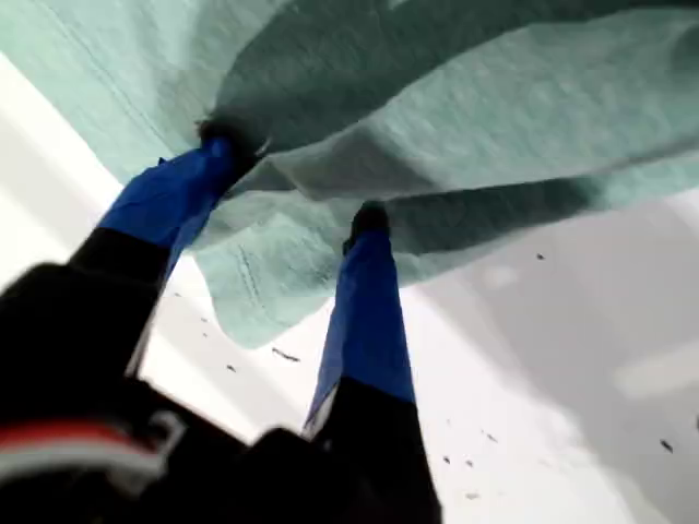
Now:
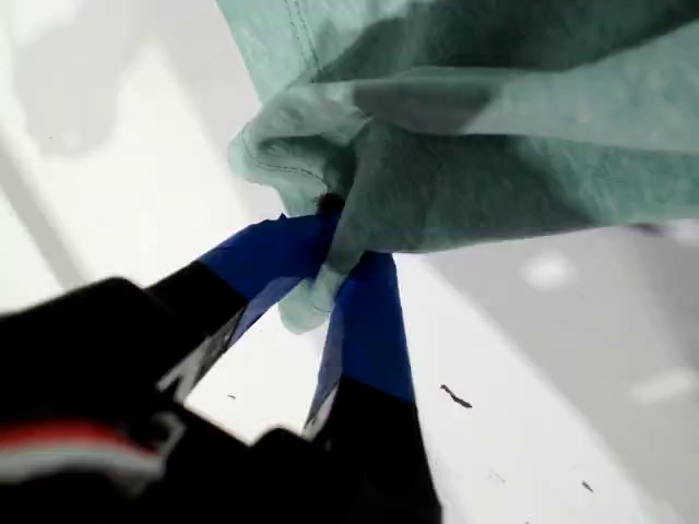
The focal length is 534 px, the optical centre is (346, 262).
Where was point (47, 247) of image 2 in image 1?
out of view
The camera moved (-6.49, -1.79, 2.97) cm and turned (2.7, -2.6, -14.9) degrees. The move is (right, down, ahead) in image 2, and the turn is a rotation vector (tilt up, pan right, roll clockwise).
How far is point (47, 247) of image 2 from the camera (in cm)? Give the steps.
Same point in image 1: out of view, so can't triangulate
Depth by eye ~ 26.6 cm
